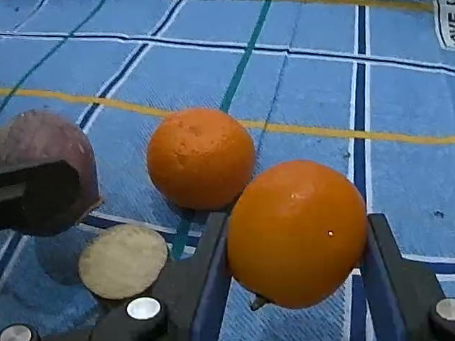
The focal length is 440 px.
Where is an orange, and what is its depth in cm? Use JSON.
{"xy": [297, 225], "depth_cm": 10.0}
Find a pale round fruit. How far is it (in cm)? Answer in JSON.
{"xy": [124, 260], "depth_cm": 13.5}
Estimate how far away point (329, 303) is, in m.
0.151
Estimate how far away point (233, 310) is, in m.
0.149
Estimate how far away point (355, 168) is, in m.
0.206
